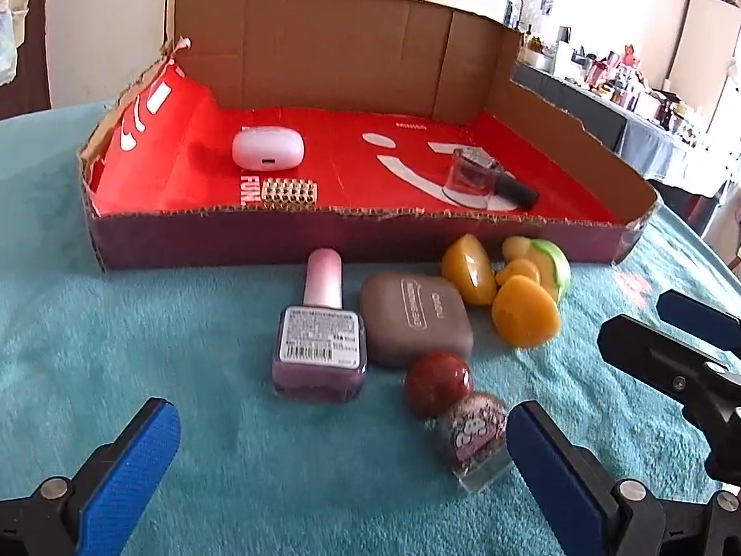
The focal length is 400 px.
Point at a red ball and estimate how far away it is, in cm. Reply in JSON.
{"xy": [437, 383], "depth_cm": 13.8}
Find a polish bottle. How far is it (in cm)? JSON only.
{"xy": [320, 350], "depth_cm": 14.3}
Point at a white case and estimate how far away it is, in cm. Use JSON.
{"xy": [268, 148], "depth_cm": 25.6}
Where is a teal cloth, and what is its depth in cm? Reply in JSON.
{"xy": [21, 369], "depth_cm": 12.8}
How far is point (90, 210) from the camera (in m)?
0.150
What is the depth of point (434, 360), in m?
0.144
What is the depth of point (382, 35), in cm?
34.4
